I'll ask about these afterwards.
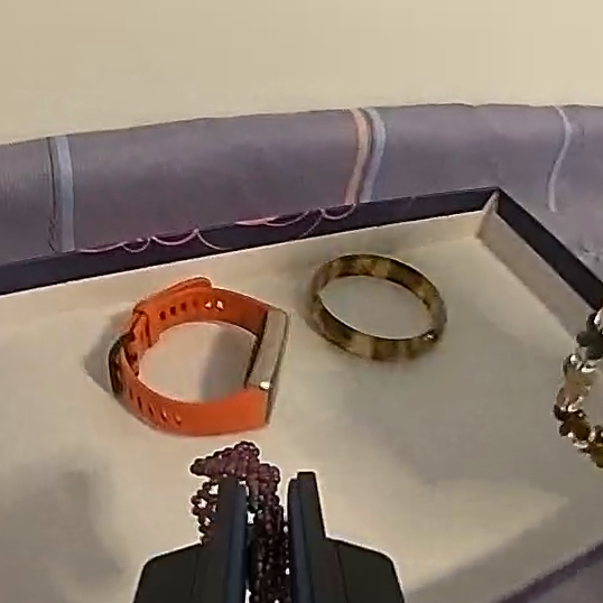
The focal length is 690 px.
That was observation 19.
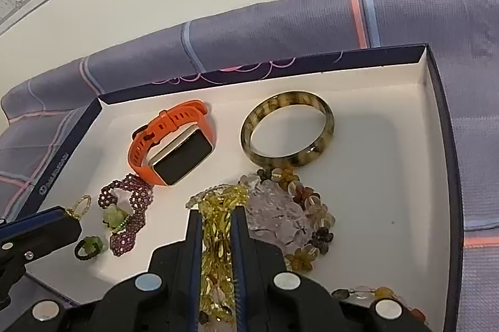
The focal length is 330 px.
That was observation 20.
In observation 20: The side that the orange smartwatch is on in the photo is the left.
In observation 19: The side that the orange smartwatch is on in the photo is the left.
